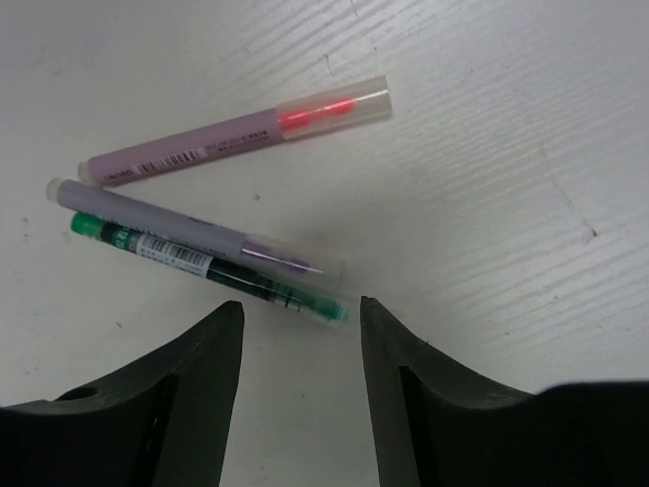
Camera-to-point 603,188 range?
Approx. 15.7 centimeters
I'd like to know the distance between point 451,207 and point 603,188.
Approx. 5.3 centimeters
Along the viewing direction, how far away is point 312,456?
Approx. 20.1 centimeters
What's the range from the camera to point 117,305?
Approx. 19.0 centimeters
